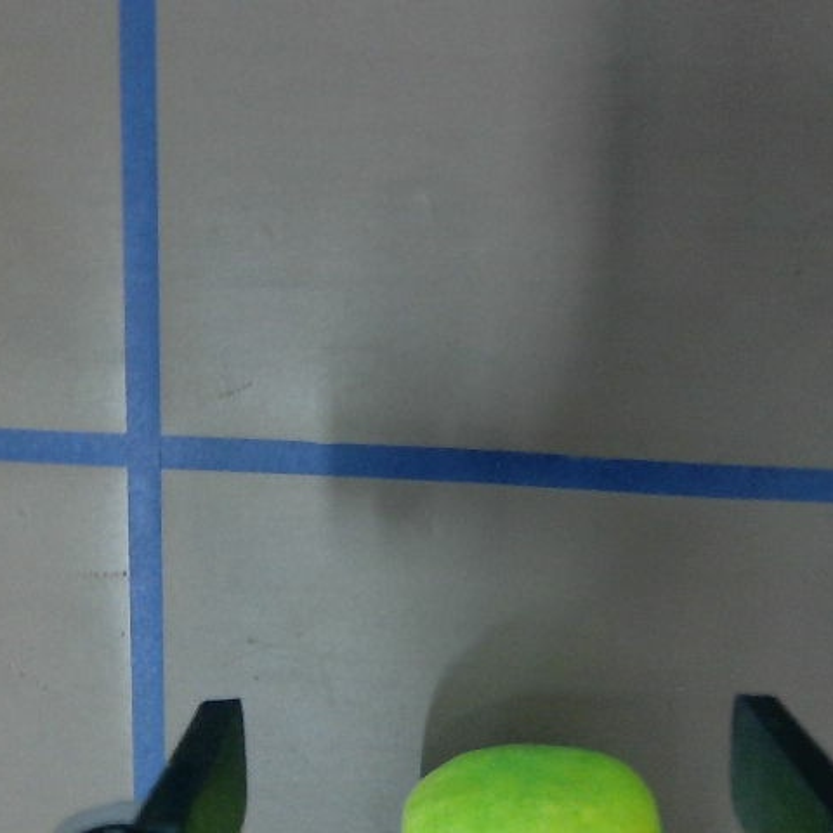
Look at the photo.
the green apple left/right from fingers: 1.1 centimetres to the right
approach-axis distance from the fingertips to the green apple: 4.0 centimetres
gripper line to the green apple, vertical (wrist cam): 4.1 centimetres down
